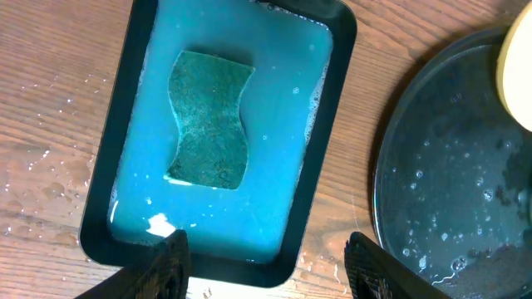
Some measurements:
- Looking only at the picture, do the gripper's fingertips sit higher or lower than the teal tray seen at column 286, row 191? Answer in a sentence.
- In the picture, the gripper's fingertips appear lower than the teal tray seen at column 286, row 191.
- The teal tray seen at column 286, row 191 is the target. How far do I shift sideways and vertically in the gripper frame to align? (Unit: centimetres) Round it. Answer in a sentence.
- Aligning the claw with the teal tray seen at column 286, row 191 in the gripper's frame takes 2 centimetres to the right and 9 centimetres down.
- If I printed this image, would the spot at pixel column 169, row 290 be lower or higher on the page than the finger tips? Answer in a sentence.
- In the image, the spot at pixel column 169, row 290 appears lower than the finger tips.
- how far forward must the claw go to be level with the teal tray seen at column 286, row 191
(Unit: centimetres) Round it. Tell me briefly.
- About 16 centimetres, forward only.
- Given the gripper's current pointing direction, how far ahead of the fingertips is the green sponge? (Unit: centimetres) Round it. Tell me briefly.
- 16 centimetres forward.
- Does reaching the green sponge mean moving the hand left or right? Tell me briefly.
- Confirmed: left.
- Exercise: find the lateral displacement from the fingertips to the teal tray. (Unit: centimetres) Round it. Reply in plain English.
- 2 centimetres to the right to line up with the teal tray.
